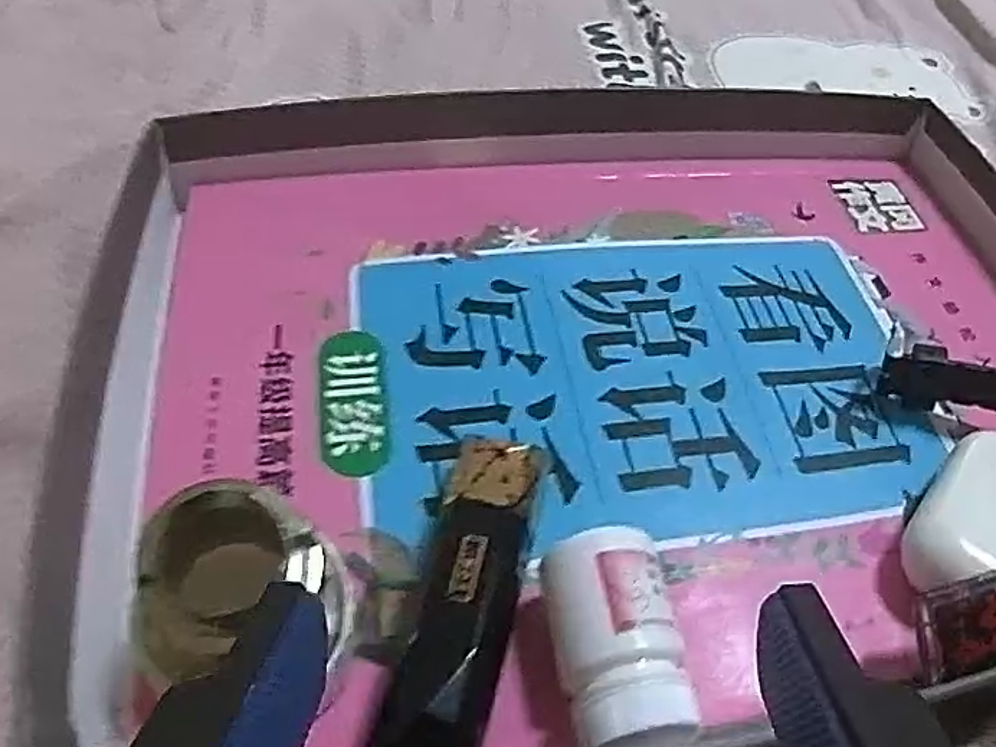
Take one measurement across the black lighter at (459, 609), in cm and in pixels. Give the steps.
True size ≈ 2.0 cm
Opposite edges: (418, 599), (512, 623)
Size in the image = √((512 − 418)² + (623 − 599)²) = 97 px
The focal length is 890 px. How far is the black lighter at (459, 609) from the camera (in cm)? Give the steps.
Depth = focal length × true size ÷ size in the image = 890 × 2.0 ÷ 97 = 18.4 cm
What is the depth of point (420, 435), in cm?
23.4
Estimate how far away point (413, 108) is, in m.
0.298
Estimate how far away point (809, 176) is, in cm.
33.3
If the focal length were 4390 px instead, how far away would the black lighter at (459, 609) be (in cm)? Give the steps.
Depth = focal length × true size ÷ size in the image = 4390 × 2.0 ÷ 97 = 90.5 cm
